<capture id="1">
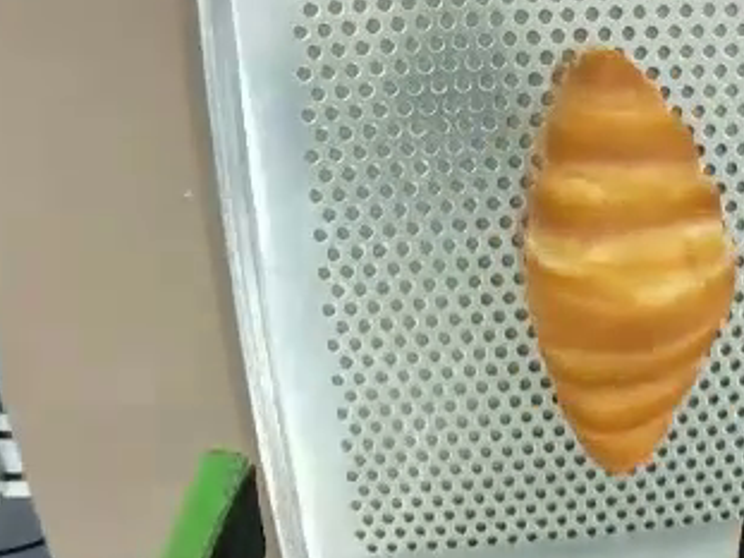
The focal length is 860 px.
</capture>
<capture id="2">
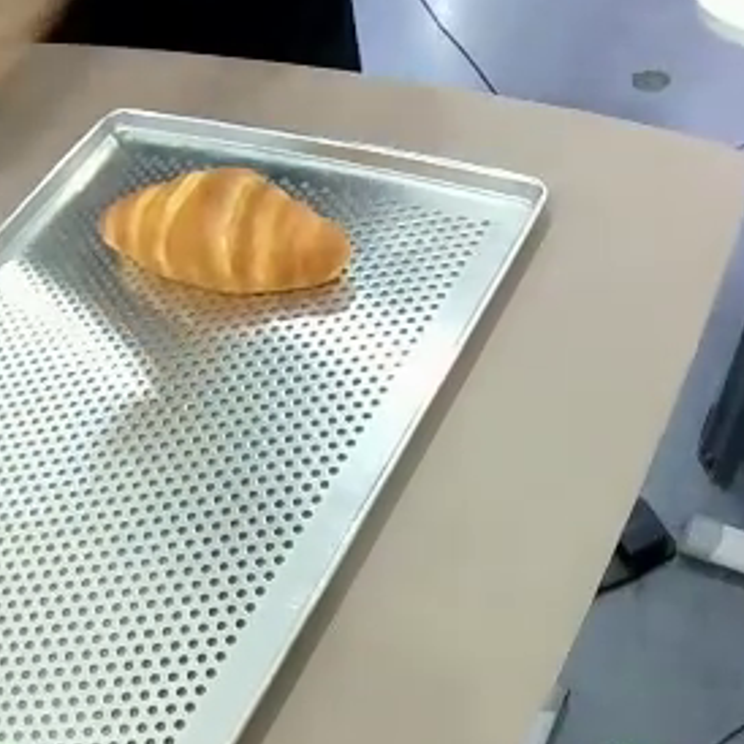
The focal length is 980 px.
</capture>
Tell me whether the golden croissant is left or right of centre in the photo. Left.
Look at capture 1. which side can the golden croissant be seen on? Right.
